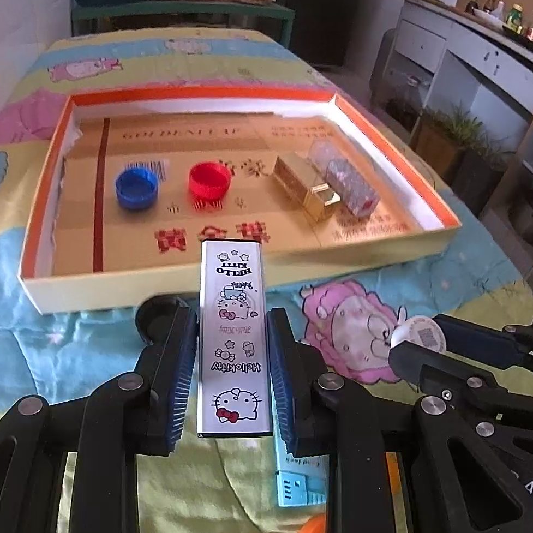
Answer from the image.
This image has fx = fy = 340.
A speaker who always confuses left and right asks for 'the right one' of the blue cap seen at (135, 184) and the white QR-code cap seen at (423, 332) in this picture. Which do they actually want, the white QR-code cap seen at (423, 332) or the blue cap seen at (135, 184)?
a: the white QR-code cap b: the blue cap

b

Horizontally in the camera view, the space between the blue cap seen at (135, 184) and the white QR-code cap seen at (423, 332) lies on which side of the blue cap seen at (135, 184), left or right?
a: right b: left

a

